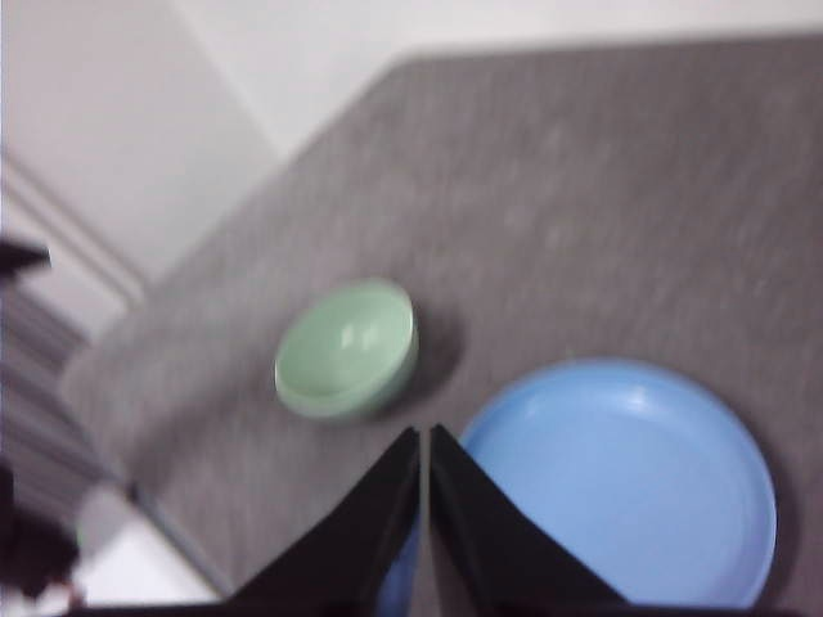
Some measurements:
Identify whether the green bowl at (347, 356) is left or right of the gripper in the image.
Left

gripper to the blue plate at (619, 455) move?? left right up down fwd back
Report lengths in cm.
Right by 13.4 cm, down by 16.6 cm, forward by 22.8 cm

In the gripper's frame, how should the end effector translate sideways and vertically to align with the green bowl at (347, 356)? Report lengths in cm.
Left by 7.2 cm, down by 17.8 cm

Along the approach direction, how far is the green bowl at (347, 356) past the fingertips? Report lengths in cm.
40.5 cm

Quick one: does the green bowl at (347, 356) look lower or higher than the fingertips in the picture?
Higher

